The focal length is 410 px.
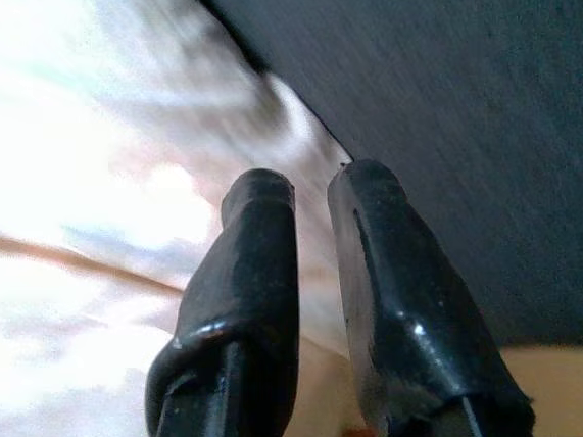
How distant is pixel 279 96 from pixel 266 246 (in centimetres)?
19.9

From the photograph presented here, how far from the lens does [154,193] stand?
18.5 centimetres

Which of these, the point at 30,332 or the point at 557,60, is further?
the point at 30,332

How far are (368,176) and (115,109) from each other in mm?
165

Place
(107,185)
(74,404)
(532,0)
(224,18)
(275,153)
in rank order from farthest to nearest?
(224,18) → (275,153) → (107,185) → (74,404) → (532,0)

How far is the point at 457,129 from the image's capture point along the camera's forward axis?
16.8 centimetres

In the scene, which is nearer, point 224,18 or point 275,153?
point 275,153

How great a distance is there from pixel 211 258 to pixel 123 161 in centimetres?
14.2

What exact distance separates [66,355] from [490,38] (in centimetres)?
18.9

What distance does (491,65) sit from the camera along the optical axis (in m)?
0.140

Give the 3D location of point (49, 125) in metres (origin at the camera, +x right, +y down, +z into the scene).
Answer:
(-0.114, -0.044, 0.194)

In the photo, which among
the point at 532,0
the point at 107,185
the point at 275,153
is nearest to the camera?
the point at 532,0

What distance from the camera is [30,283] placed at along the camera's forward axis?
0.164 meters

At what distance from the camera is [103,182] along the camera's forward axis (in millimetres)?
182

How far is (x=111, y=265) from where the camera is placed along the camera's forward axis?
0.168 metres

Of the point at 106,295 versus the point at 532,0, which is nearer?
the point at 532,0

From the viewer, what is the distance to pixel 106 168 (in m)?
0.186

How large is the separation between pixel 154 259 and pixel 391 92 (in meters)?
0.130

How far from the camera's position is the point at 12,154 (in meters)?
0.184

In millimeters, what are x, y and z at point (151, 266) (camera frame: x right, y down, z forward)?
(-58, 20, 169)

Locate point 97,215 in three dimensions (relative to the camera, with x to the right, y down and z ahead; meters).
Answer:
(-0.082, -0.001, 0.175)

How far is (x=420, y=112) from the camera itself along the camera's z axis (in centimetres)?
18.1

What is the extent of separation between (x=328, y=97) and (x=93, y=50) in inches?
5.11
